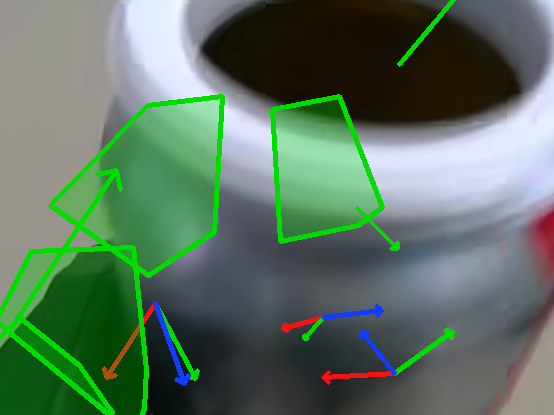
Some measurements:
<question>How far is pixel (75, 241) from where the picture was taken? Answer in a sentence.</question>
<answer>I'd estimate 22.8 centimetres.</answer>
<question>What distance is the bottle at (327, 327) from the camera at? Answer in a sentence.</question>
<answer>I'd estimate 8.0 centimetres.</answer>
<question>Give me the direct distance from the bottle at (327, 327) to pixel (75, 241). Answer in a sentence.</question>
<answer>It comes to 16.1 centimetres.</answer>
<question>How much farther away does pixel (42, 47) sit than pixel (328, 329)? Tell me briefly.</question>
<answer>By about 23.2 centimetres.</answer>
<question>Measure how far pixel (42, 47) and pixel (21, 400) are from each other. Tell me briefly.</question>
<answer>Looks like 25.3 centimetres.</answer>
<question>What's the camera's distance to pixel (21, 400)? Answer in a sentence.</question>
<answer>The depth is 8.3 centimetres.</answer>
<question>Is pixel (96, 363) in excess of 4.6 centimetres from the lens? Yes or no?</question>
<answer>yes</answer>
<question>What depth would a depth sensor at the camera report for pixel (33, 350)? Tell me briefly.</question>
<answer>Approximately 9.1 centimetres.</answer>
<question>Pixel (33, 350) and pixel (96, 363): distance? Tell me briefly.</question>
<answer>Approximately 0.8 centimetres.</answer>
